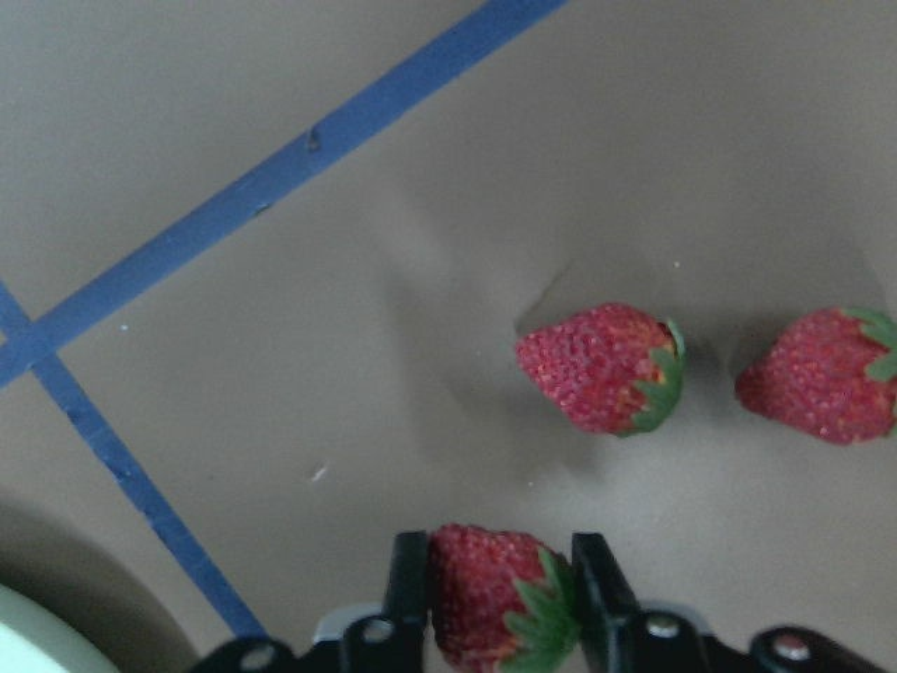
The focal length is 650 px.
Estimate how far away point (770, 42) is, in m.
0.145
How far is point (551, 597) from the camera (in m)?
0.139
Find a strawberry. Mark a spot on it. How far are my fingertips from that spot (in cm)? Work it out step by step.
Where the fingertips would meet: at (499, 573), depth ≈ 16.0 cm
Strawberry: at (823, 382), depth ≈ 13.9 cm
Ahead = object depth - fingertip depth = 13.9 - 16.0 = -2.1 cm
Right of the fingertips ≈ 6.8 cm
Down from the fingertips ≈ -4.8 cm
Distance = sqrt(ahead^2 + right^2 + down^2) = sqrt((-2.1)^2 + 6.8^2 + (-4.8)^2) = 8.6 cm
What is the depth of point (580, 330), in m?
0.147
